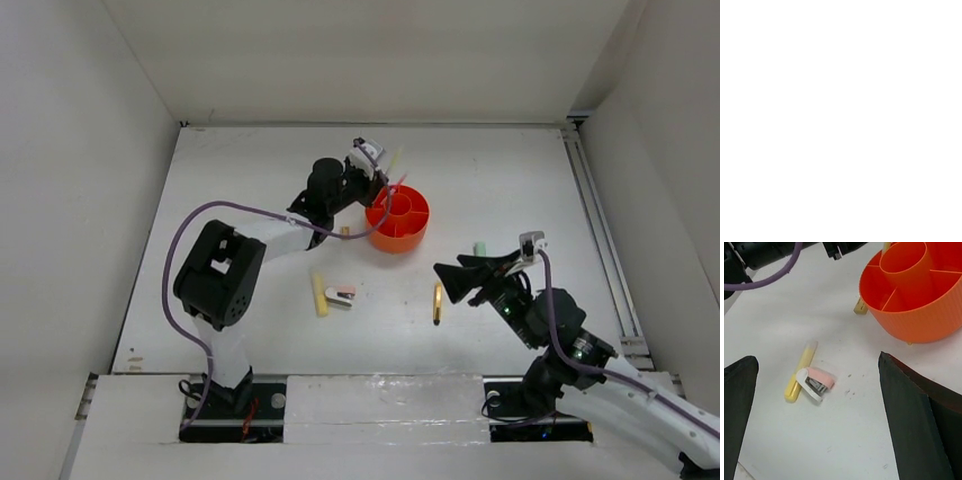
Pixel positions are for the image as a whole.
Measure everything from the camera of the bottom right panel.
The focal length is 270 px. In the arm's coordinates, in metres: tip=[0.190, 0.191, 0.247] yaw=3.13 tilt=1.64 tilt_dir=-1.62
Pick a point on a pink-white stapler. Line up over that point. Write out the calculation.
Pink-white stapler: pixel (815, 383)
Going straight down, the gripper lands at: (932, 466)
Offset right in the image ≈ -0.141 m
Offset up in the image ≈ 0.139 m
Image right, in the arm's axes = (cos(yaw), sin(yaw)) = (cos(3.13), sin(3.13)) = (-1.000, 0.012)
Image up, in the arm's axes = (-sin(yaw), cos(yaw)) = (-0.012, -1.000)
Move = offset right · image right + offset up · image up = -0.141 · (-1.000, 0.012) + 0.139 · (-0.012, -1.000) = (0.139, -0.141) m
Target = tip + move = (0.190, 0.191) + (0.139, -0.141) = (0.329, 0.050) m
Length of the move = √(0.139² + (-0.141)²) = 0.198 m
Already lined up (within 0.02 m)? 0.198 ≥ 0.02, so no
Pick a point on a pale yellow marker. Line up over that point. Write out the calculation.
Pale yellow marker: pixel (806, 356)
Going straight down, the gripper lands at: (932, 466)
Offset right in the image ≈ -0.168 m
Offset up in the image ≈ 0.209 m
Image right, in the arm's axes = (cos(yaw), sin(yaw)) = (cos(3.13), sin(3.13)) = (-1.000, 0.012)
Image up, in the arm's axes = (-sin(yaw), cos(yaw)) = (-0.012, -1.000)
Move = offset right · image right + offset up · image up = -0.168 · (-1.000, 0.012) + 0.209 · (-0.012, -1.000) = (0.165, -0.211) m
Target = tip + move = (0.190, 0.191) + (0.165, -0.211) = (0.355, -0.020) m
Length of the move = √(0.165² + (-0.211)²) = 0.268 m
Already lined up (within 0.02 m)? 0.268 ≥ 0.02, so no
